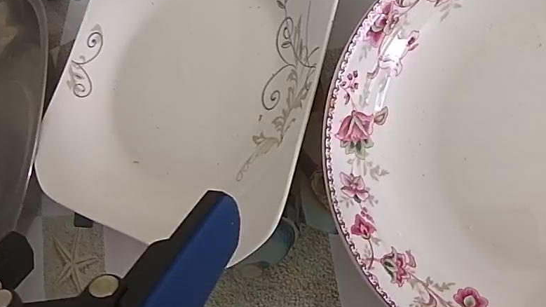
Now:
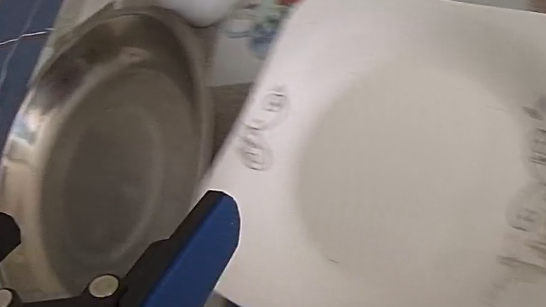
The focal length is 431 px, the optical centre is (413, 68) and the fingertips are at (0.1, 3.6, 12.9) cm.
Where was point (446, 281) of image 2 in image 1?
[214, 165]
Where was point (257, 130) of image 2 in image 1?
[81, 64]
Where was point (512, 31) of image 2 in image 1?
out of view
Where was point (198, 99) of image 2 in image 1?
[44, 52]
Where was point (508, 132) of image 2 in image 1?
[263, 25]
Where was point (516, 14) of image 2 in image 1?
out of view
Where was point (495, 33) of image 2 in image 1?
out of view
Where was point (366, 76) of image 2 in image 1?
[160, 4]
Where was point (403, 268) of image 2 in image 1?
[184, 159]
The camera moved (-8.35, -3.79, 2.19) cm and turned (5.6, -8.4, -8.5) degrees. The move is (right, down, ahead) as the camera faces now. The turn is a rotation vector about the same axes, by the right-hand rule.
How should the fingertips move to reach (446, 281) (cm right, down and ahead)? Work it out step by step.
Same point in image 1: (214, 165)
Lens distortion: too large to triangulate
Depth by eye ≈ 16.0 cm
Right of the camera ≈ 1.3 cm
Down from the camera ≈ 8.7 cm
From the fingertips = (right, down, depth) − fingertips = (1.3, 8.7, 16.0) − (0.1, 3.6, 12.9) = (1.2, 5.1, 3.1) cm
Is that point where the fingertips would close? no
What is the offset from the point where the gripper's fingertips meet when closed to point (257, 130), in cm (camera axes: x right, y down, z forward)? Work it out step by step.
Same point in image 1: (81, 64)
Lens distortion: too large to triangulate
Depth by eye ≈ 19.8 cm
Right of the camera ≈ -7.6 cm
Down from the camera ≈ 3.0 cm
From the fingertips = (right, down, depth) − fingertips = (-7.6, 3.0, 19.8) − (0.1, 3.6, 12.9) = (-7.7, -0.6, 6.9) cm
Is that point where the fingertips would close? no
